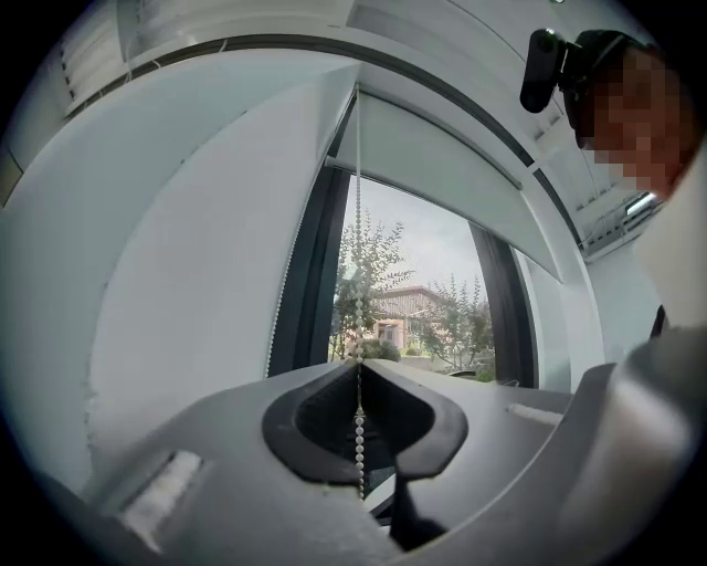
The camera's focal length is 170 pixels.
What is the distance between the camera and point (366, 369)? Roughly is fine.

9 cm

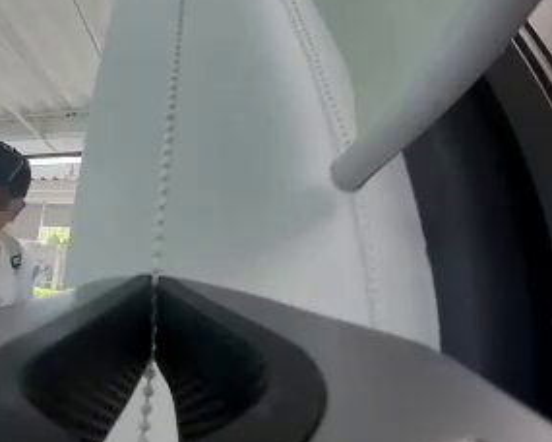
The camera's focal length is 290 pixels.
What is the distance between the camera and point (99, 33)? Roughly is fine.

138 cm

